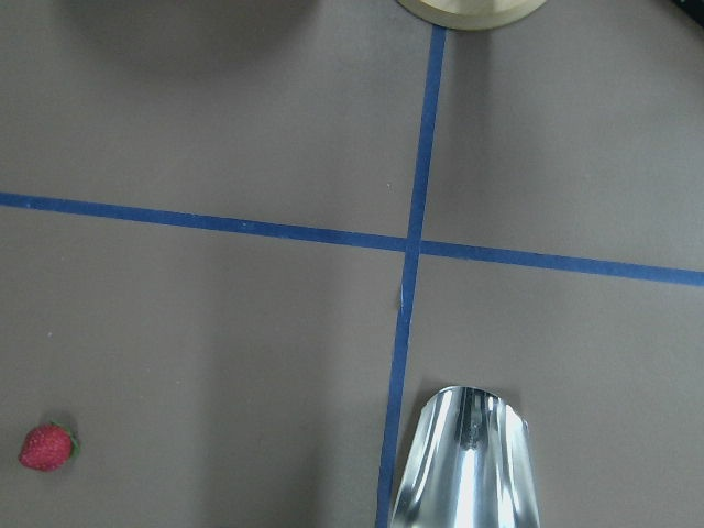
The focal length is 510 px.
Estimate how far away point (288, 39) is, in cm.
37.1
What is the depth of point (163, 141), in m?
0.375
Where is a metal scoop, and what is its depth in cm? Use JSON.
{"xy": [468, 475], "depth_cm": 33.7}
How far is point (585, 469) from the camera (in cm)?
35.3
